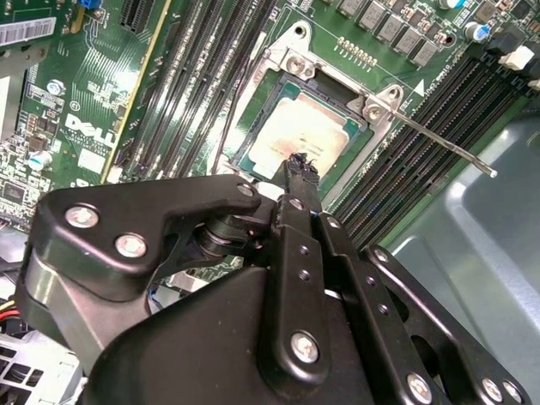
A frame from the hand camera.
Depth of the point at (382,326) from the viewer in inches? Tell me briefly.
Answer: It's roughly 3.1 inches from the lens.
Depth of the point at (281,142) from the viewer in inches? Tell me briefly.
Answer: It's roughly 6.9 inches from the lens.
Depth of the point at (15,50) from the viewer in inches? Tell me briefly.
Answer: It's roughly 4.7 inches from the lens.
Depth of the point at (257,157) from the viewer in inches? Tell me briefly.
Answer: It's roughly 7.1 inches from the lens.
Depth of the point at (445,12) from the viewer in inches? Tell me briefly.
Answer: It's roughly 5.9 inches from the lens.
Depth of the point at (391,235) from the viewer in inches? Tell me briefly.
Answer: It's roughly 8.5 inches from the lens.
